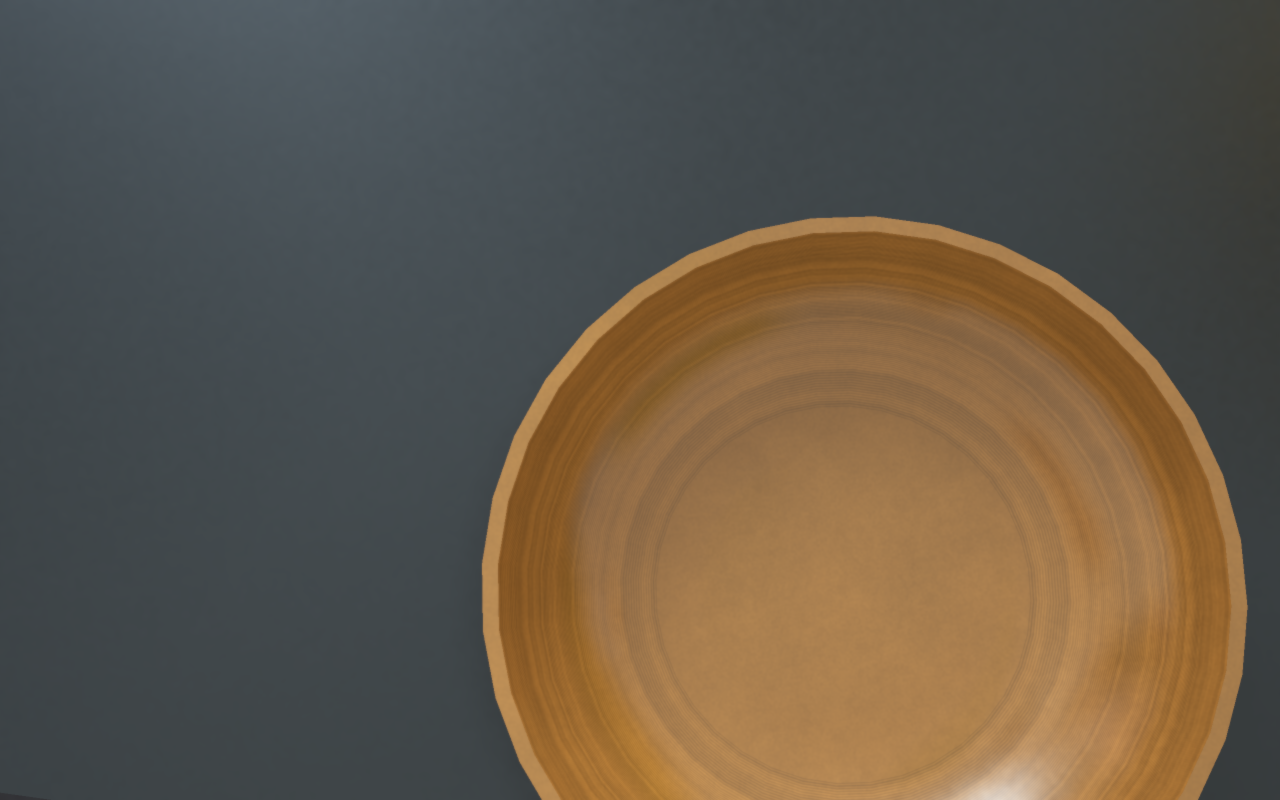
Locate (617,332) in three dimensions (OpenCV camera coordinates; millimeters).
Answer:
(-4, -13, 286)

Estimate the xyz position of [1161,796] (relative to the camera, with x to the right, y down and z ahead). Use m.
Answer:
(0.097, 0.074, 0.272)

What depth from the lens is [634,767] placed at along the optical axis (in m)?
0.288

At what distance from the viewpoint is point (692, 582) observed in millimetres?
304

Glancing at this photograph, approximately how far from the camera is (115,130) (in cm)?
32.5

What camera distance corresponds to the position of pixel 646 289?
0.285 metres

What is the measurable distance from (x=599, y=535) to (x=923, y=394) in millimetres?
74

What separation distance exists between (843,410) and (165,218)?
154mm

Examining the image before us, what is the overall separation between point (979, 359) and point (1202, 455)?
4.8cm

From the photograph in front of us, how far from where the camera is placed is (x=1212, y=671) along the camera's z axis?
0.903 ft

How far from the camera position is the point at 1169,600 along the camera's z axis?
287mm

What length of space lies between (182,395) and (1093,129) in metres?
0.208

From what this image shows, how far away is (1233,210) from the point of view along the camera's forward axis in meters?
0.321

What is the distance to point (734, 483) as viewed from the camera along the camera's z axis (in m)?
0.307

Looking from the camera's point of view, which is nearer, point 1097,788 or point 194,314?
point 1097,788

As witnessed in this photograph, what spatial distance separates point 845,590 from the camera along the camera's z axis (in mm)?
304

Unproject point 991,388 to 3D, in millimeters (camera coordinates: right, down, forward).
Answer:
(73, -2, 303)

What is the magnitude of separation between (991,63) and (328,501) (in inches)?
6.88

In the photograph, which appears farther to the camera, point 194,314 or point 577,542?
point 194,314

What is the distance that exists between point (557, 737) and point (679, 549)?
0.159ft
